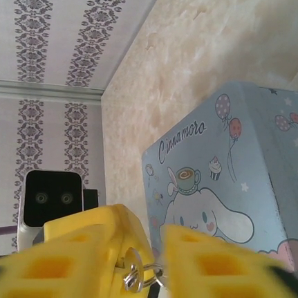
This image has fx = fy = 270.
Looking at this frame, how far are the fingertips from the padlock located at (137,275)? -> 0.03 m
